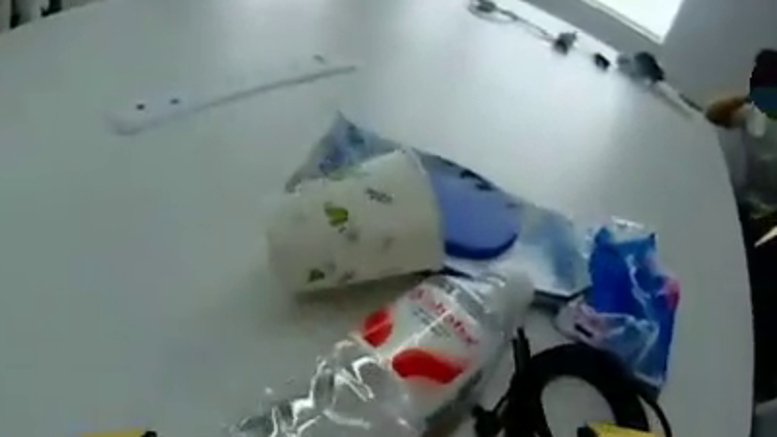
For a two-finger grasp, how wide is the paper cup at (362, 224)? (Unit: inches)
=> 2.1 in
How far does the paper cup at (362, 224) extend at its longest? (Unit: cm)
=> 8.1 cm
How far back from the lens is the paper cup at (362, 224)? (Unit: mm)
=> 191 mm
